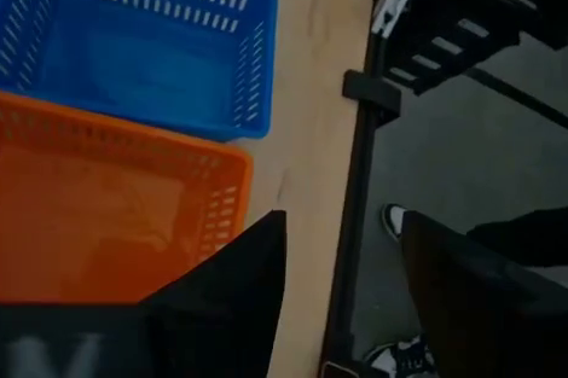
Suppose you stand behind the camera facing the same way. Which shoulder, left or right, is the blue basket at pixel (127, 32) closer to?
left

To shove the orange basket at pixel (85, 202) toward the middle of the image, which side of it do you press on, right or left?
left

